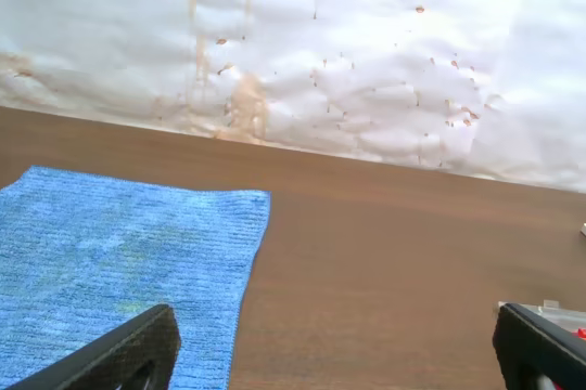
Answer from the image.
### Robot self-check: advance 27 centimetres in gripper direction; still short of the cloth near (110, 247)?
no

### Is the gripper currently to the right of the cloth, so that it must move left?
yes

